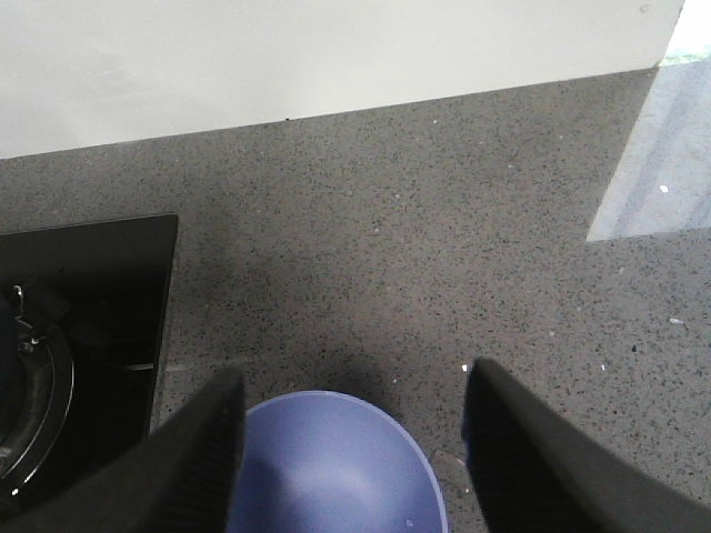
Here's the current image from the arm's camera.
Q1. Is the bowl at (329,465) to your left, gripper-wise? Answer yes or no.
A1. yes

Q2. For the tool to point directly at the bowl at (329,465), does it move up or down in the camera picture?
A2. The answer is down.

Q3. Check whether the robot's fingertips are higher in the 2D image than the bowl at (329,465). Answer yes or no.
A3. Yes.

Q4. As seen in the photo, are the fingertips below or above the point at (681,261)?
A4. The fingertips appear below the point at (681,261) in the photo.

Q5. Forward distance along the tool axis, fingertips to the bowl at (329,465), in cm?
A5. 18.8 cm from the fingertips.

